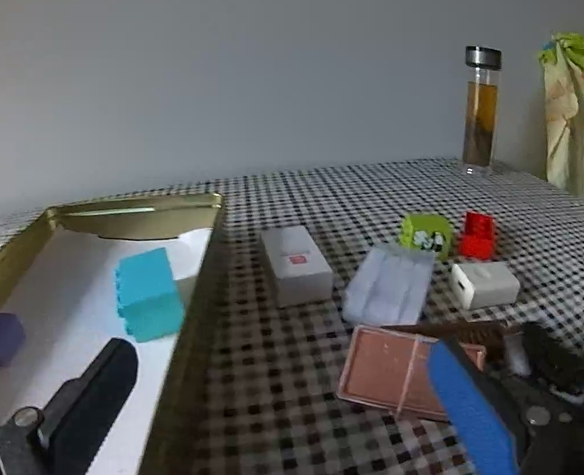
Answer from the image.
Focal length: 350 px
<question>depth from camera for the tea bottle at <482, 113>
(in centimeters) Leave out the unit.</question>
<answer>49.4</answer>
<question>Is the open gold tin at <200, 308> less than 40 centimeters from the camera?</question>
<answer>yes</answer>
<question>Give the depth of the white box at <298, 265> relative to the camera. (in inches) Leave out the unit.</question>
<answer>10.0</answer>
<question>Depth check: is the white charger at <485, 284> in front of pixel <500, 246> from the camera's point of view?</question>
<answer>yes</answer>
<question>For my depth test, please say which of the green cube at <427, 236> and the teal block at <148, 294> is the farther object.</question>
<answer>green cube</answer>
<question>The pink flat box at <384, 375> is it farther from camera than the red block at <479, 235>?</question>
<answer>no</answer>
